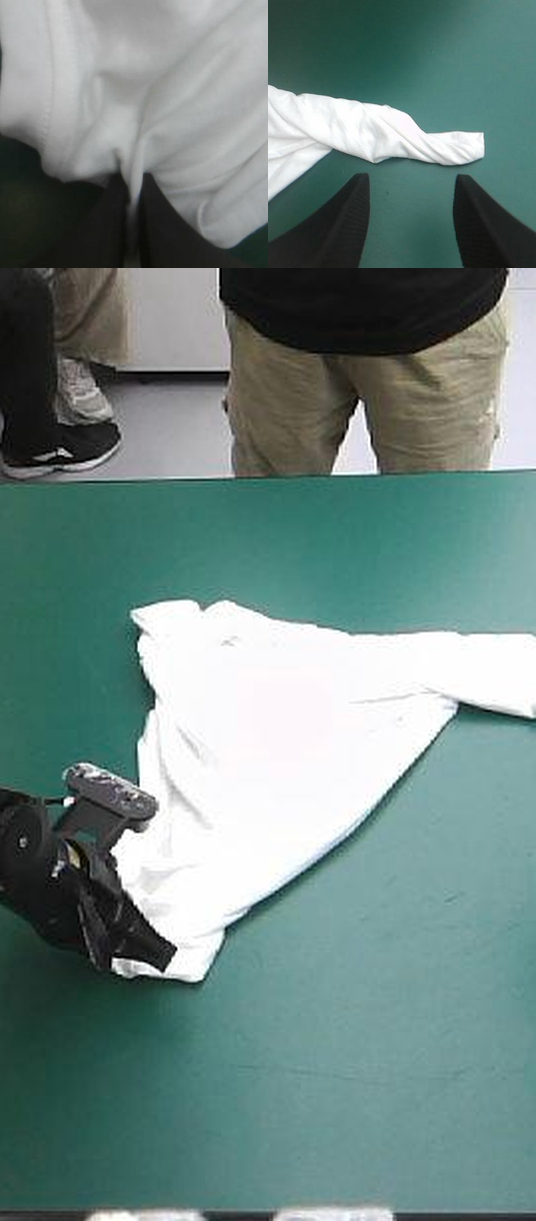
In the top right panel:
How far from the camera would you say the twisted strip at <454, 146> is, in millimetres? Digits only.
389
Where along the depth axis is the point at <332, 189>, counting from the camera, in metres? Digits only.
0.402
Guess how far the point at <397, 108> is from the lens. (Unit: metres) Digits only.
0.438
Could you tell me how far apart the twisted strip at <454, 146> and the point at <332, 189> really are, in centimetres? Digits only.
18.4
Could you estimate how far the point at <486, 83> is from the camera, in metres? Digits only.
0.438
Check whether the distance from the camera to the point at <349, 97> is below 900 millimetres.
yes
